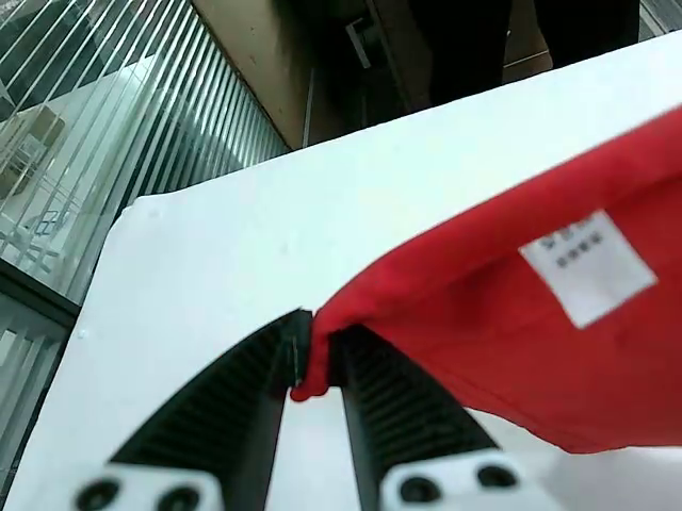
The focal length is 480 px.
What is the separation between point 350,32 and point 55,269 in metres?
1.591

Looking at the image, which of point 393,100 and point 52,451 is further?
point 393,100

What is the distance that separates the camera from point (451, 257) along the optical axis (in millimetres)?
126

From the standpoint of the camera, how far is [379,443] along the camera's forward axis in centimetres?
8.8

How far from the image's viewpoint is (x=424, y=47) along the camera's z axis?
4.134ft

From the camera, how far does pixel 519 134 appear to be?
19.27 inches

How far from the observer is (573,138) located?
461 millimetres

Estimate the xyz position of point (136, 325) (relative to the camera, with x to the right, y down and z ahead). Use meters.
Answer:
(-0.230, 0.081, 0.545)

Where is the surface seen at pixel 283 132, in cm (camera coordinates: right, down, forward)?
(-15.7, -33.5, 133.0)

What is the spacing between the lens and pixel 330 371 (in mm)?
128

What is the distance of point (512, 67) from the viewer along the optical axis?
131.4cm

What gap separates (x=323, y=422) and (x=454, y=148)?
308 millimetres

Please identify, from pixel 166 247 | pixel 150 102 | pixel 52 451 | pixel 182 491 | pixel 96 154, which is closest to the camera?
pixel 182 491

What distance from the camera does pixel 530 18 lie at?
1210 millimetres

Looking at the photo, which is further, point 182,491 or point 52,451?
point 52,451

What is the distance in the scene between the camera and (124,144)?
81.4cm

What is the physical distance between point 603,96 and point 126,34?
807 millimetres

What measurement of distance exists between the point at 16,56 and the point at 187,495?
0.808 m

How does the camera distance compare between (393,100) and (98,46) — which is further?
(393,100)

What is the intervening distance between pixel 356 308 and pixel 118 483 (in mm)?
70

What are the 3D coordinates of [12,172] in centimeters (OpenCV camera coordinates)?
(-43.1, -10.6, 63.3)

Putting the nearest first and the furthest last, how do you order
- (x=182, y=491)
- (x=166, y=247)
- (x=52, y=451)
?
(x=182, y=491) → (x=52, y=451) → (x=166, y=247)

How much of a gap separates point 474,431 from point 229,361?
0.055 m
